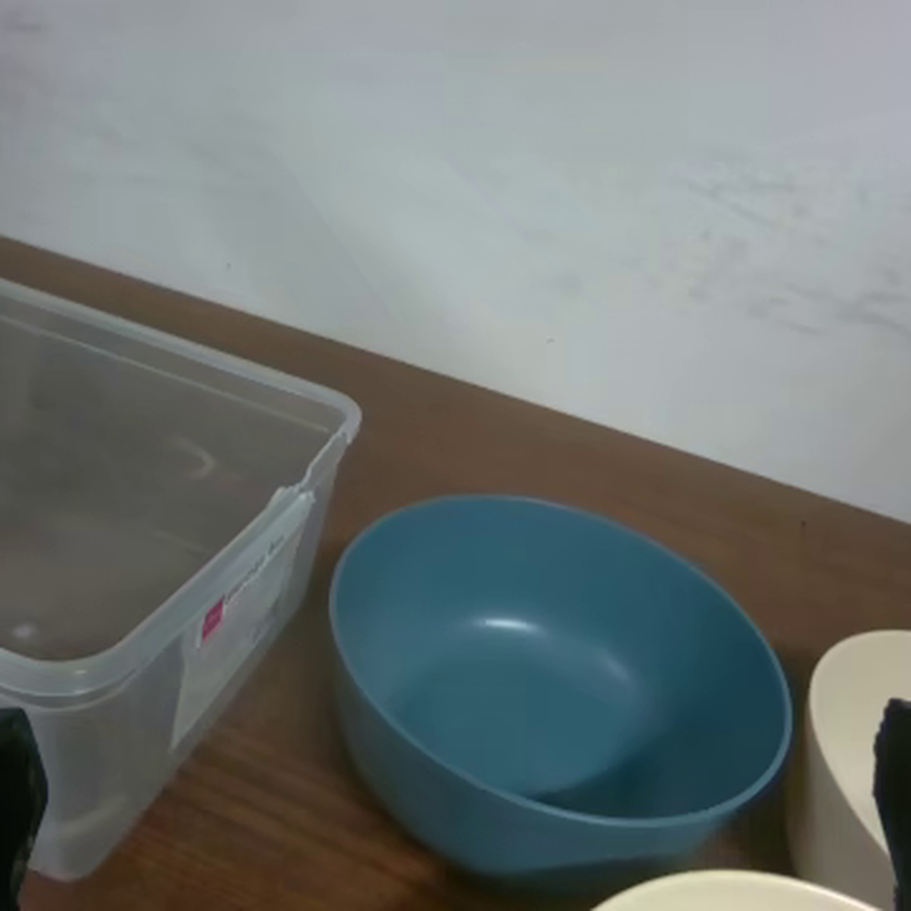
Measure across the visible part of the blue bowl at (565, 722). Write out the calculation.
Actual size ≈ 15.8 cm
Edge pixels: (337, 693), (785, 693)
Size in pixels = 785 - 337 = 448 px
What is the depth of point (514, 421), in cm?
60.8
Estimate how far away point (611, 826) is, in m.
0.224
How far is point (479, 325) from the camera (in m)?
0.630
